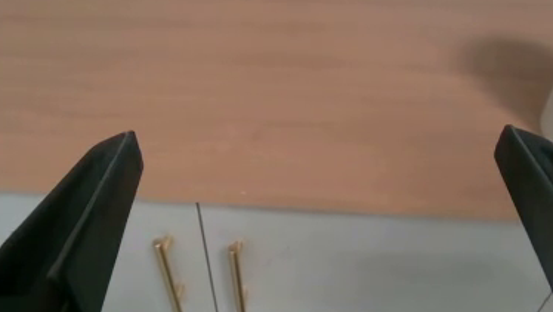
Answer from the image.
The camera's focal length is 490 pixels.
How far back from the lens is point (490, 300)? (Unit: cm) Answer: 55.7 cm
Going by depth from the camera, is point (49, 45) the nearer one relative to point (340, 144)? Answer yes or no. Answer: no
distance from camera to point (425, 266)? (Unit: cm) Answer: 51.5 cm
